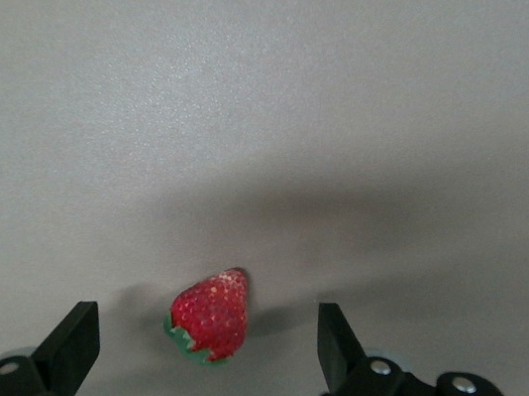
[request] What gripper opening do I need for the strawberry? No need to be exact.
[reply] Approx. 36 mm.
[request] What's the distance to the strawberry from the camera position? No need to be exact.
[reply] Approx. 142 mm.
